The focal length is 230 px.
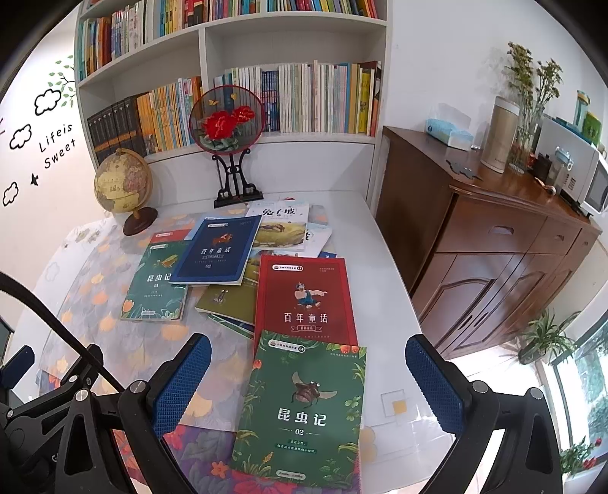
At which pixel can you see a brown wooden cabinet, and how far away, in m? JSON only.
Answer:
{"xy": [493, 243], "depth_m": 0.424}

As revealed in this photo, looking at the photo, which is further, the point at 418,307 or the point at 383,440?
the point at 418,307

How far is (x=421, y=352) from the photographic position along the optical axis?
0.291 feet

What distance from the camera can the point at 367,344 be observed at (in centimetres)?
36.9

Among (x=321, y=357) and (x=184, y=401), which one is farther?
(x=321, y=357)

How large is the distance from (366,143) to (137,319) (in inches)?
29.23

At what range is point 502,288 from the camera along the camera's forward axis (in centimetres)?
58.1

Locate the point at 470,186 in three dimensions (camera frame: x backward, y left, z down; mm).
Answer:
(-314, -281, -143)

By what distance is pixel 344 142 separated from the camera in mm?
610

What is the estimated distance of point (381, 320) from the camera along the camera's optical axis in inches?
15.83

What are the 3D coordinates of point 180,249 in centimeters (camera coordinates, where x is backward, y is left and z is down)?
(-49.3, 29.5, -4.8)

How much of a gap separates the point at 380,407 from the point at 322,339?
0.14 metres

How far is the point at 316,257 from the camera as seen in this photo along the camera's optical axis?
462 mm

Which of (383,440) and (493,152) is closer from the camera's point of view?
(383,440)

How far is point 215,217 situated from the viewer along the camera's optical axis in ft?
2.04

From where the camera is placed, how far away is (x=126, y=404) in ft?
0.17

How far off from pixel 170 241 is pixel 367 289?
47.6cm

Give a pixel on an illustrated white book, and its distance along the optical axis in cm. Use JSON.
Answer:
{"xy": [281, 225], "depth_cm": 54.4}

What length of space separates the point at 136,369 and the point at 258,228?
1.321ft
